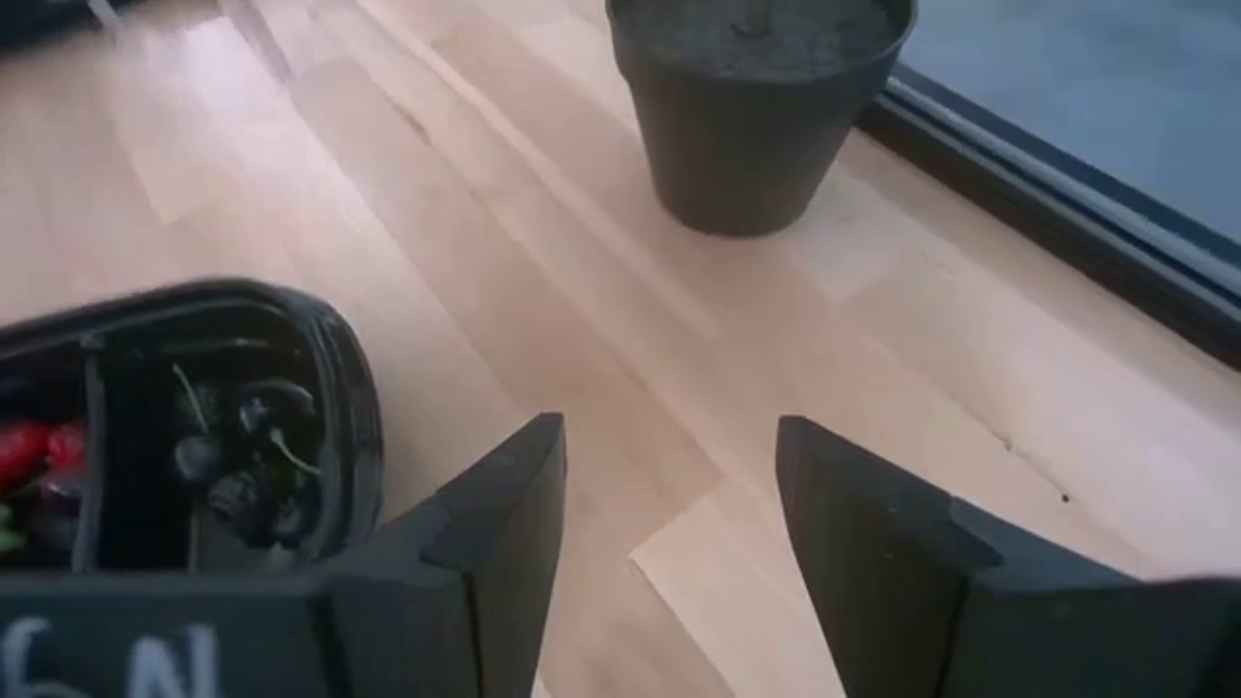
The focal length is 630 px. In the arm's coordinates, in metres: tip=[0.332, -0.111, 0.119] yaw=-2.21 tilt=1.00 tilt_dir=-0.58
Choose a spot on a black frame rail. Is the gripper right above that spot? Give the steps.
Black frame rail: at (1086, 194)
Spot straight below the gripper: (683, 633)
Gap right in the image ≈ 0.199 m
Gap up in the image ≈ 0.184 m
Image right, in the arm's axes = (cos(yaw), sin(yaw)) = (cos(-2.21), sin(-2.21)) = (-0.597, -0.803)
Image up, in the arm's axes = (-sin(yaw), cos(yaw)) = (0.803, -0.597)
Move = gap right · image right + gap up · image up = 0.199 · (-0.597, -0.803) + 0.184 · (0.803, -0.597) = (0.029, -0.270) m
Target = tip + move = (0.332, -0.111) + (0.029, -0.270) = (0.361, -0.381) m
Distance to move = √(0.029² + (-0.270)²) = 0.272 m
Lined up (within 0.02 m)? 0.272 ≥ 0.02, so no
